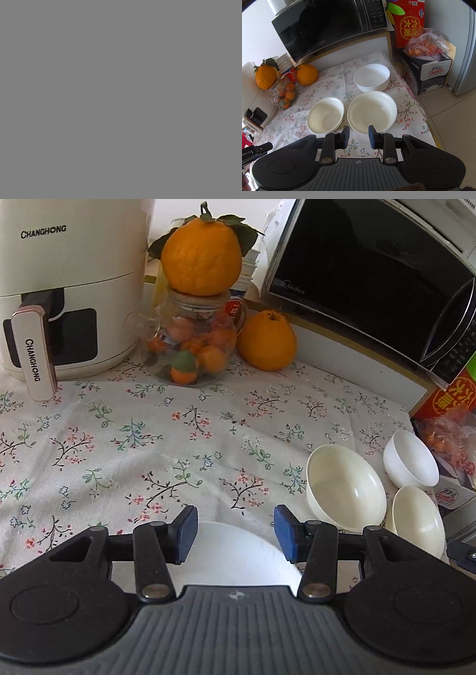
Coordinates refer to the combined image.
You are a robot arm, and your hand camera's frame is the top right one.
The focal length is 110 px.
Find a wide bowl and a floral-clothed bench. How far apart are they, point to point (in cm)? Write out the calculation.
Wide bowl: at (372, 110), depth ~ 29.0 cm
Floral-clothed bench: at (330, 88), depth ~ 40.3 cm
Gap in the image plane ~ 16.3 cm
Depth gap = 40.3 - 29.0 = 11.3 cm
Total distance = sqrt(gap in the image plane**2 + depth gap**2) = sqrt(16.3**2 + 11.3**2) = 19.8 cm
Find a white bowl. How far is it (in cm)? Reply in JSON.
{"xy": [372, 78], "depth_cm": 37.0}
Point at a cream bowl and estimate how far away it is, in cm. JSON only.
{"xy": [326, 114], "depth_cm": 32.1}
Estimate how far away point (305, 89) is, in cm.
44.6
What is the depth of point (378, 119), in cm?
26.9
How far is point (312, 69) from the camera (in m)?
0.423
